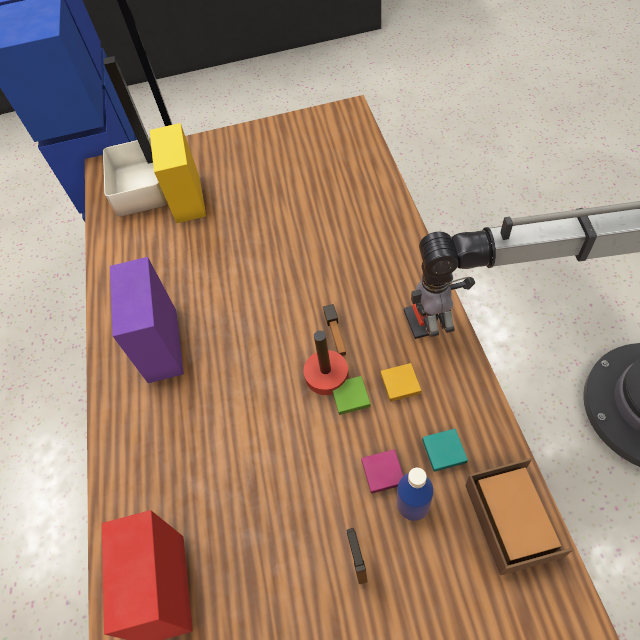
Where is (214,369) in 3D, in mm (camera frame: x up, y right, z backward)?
(-121, -257, -1400)

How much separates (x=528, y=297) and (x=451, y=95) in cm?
134.4

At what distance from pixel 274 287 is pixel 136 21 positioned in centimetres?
237.3

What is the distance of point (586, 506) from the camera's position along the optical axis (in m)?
1.859

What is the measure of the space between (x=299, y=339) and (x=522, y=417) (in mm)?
1035

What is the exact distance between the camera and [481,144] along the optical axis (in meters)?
2.836

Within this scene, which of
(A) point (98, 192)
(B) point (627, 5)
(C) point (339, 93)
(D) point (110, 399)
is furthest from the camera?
(B) point (627, 5)

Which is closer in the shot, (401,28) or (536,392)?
(536,392)

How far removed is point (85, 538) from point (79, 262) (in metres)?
1.267

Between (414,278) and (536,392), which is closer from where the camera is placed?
(414,278)

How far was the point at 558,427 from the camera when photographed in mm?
2012

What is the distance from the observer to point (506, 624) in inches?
41.23

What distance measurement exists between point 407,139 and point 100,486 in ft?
7.482

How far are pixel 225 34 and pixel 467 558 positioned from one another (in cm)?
312.4

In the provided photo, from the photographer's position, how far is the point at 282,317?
1466 millimetres

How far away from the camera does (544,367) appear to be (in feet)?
7.032

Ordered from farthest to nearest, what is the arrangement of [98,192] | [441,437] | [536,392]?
[536,392] → [98,192] → [441,437]

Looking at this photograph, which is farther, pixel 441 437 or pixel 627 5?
pixel 627 5

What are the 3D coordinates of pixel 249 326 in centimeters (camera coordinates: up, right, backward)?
(-1.7, -17.9, -146.0)

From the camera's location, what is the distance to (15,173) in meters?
3.043

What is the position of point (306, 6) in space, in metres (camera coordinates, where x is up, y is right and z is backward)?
(1.781, -0.077, -3.258)

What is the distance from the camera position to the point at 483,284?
2375mm

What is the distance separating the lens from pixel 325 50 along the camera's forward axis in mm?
3402
